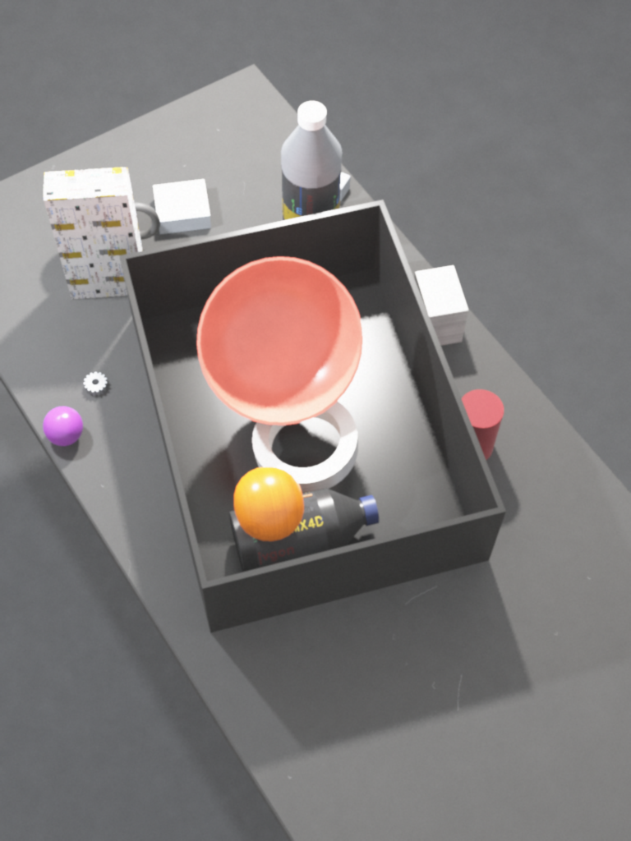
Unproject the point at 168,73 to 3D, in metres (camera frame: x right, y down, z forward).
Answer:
(-0.313, -0.741, 2.581)

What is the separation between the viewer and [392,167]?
245.8 cm

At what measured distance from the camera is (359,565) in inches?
46.48

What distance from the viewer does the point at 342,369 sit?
4.174 feet

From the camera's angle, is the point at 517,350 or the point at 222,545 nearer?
the point at 222,545

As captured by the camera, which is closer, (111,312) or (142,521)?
(142,521)

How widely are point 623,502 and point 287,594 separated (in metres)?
0.385

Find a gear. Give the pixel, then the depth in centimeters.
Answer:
[95,380], 136.7 centimeters

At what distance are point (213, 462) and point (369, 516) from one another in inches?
7.54

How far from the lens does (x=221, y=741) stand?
1.875 metres

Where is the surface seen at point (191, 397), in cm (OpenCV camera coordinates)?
(-14.0, -2.6, 136.1)

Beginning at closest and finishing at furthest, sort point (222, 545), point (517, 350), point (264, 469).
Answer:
point (264, 469) < point (222, 545) < point (517, 350)

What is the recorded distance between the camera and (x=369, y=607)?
124.2 centimetres

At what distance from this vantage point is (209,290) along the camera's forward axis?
1.401 m

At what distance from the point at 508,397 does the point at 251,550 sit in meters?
0.362

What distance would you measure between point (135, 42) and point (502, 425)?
5.360 ft

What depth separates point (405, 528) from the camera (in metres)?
1.283

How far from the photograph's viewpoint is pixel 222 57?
2.606m

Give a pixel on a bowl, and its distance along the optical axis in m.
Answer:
(280, 341), 1.289 m
